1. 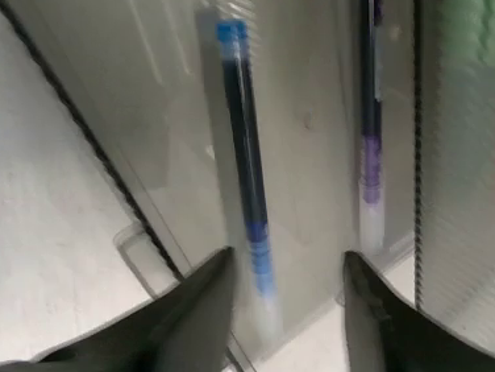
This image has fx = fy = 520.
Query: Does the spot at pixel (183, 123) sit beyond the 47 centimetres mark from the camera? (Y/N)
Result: N.
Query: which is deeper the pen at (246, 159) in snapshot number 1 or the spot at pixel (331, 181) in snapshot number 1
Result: The spot at pixel (331, 181) in snapshot number 1.
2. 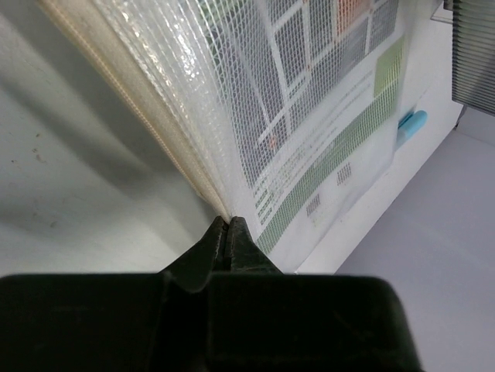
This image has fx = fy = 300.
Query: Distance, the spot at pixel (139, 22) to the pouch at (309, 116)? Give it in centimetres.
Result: Around 12.9 centimetres.
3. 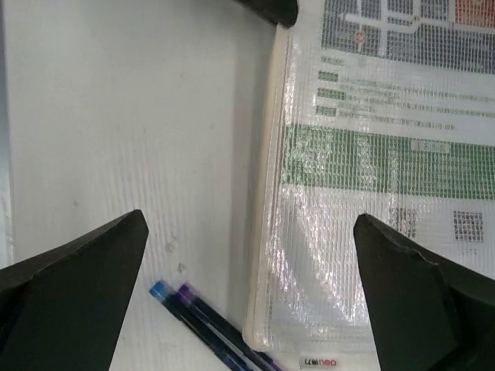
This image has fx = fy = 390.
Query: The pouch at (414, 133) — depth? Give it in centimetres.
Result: Around 26.5 centimetres.
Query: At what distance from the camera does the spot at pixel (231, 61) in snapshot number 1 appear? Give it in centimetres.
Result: Around 17.7 centimetres.
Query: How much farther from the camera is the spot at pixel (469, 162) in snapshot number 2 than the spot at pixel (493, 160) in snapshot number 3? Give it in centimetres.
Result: 38.4 centimetres.
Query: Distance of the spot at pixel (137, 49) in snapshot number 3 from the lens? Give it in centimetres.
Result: Around 26.4 centimetres.
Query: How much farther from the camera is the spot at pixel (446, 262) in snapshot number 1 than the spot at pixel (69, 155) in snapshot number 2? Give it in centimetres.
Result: 6.9 centimetres.
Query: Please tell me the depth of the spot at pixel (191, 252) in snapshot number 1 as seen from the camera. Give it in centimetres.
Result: Around 21.6 centimetres.
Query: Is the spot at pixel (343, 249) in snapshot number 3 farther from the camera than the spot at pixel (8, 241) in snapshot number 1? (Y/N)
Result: Y.
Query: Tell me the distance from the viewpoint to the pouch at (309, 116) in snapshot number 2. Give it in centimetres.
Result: Around 20.1 centimetres.
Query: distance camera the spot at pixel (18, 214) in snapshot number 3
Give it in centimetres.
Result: Around 25.7 centimetres.
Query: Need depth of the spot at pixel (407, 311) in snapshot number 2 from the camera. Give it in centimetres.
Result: Around 56.9 centimetres.
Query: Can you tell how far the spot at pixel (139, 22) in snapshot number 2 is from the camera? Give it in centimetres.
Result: Around 9.9 centimetres.
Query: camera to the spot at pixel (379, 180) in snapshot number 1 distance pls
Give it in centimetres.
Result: Around 24.2 centimetres.
